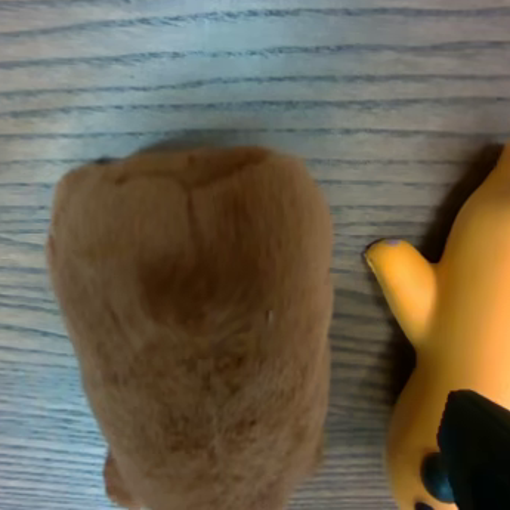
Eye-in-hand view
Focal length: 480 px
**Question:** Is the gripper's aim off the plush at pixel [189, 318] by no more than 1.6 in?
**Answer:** Yes

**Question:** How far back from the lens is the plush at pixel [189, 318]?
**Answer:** About 3.9 in from the camera.

